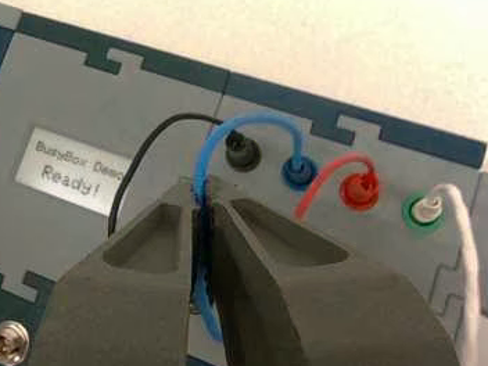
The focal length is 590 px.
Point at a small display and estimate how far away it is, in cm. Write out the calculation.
Location: (70, 165)
Endpoints: (24, 152), (119, 188)
Size in the image = sqrt((119 - 24)^2 + (188 - 152)^2) = 102 px
Physical size ≈ 4.5 cm
Depth = focal length * physical size / size in the image = 590 * 4.5 / 102 = 26.0 cm
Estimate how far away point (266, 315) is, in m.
0.086
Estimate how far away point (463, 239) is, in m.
0.194
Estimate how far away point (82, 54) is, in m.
0.256
